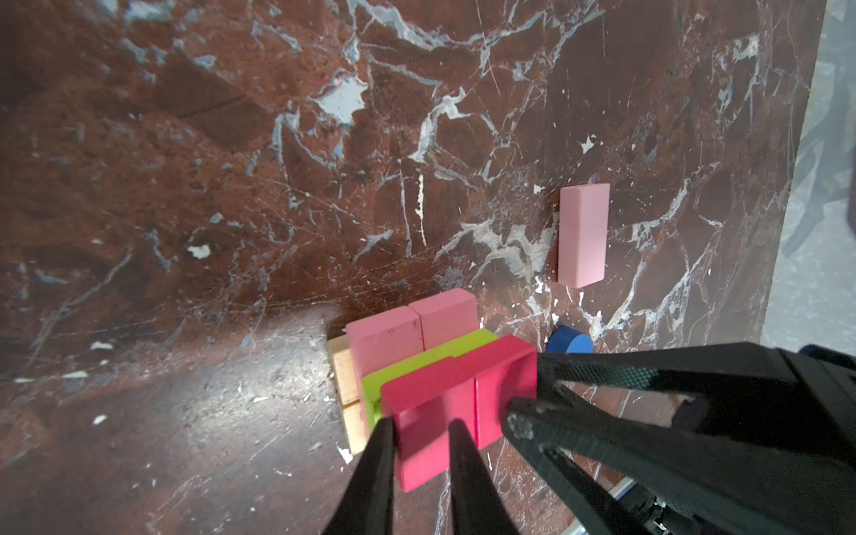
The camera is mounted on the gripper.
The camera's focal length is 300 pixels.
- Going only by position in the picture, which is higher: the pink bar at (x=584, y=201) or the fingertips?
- In the picture, the pink bar at (x=584, y=201) appears higher than the fingertips.
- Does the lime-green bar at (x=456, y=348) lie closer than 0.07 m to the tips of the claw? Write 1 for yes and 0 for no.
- 1
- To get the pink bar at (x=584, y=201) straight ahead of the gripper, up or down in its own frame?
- Move the gripper up.
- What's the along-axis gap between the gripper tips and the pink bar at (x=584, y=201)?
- Looks like 0.117 m.
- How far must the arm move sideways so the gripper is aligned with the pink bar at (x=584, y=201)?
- 0.098 m right, approximately.
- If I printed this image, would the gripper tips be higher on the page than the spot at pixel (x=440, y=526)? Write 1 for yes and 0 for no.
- 1.
